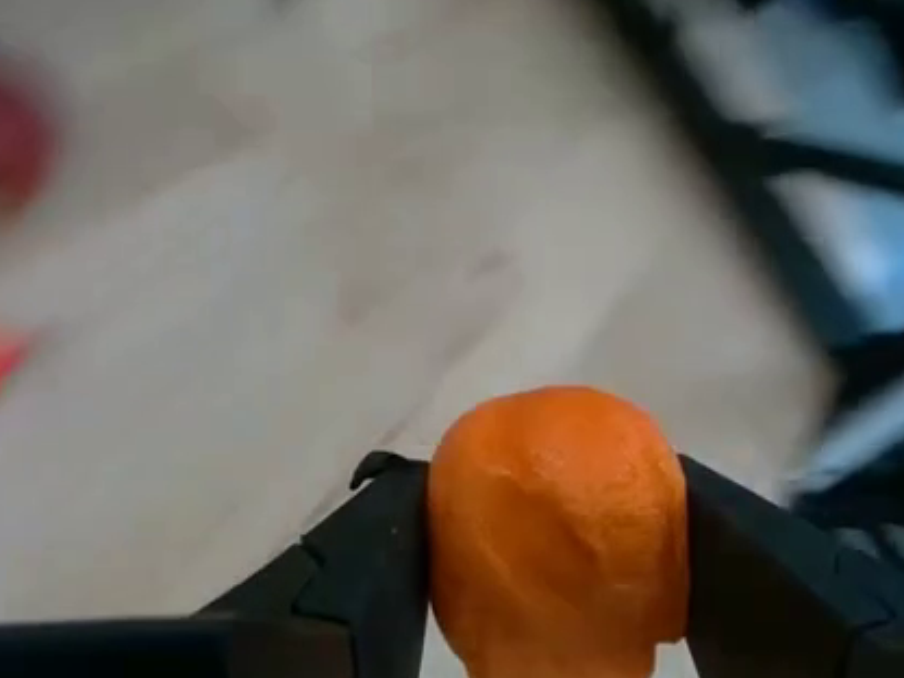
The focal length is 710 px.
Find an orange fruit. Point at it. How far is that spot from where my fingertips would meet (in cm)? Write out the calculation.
Where the fingertips would meet: pixel (546, 480), depth ≈ 11.0 cm
Orange fruit: pixel (555, 472), depth ≈ 8.8 cm
Forward = object depth − fingertip depth = 8.8 − 11.0 = -2.2 cm
Right of the fingertips ≈ -0.1 cm
Down from the fingertips ≈ -0.5 cm
Total distance = √(forward² + right² + down²) = √((-2.2)² + (-0.1)² + (-0.5)²) = 2.3 cm
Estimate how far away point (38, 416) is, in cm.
23.9
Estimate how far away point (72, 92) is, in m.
0.274
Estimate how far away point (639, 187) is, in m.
0.469
